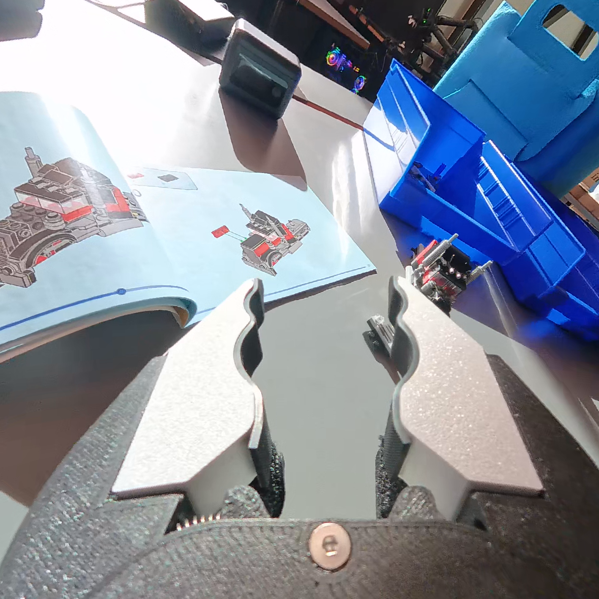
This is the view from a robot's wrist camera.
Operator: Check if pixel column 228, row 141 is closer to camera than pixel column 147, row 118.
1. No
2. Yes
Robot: 1.
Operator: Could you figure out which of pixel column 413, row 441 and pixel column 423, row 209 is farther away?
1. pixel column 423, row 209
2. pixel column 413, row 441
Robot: 1.
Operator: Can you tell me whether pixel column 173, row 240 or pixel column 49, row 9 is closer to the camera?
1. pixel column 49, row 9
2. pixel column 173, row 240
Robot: 2.
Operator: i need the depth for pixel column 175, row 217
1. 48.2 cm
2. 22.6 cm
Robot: 2.
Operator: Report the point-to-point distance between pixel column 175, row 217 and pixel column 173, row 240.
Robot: 2.1 cm
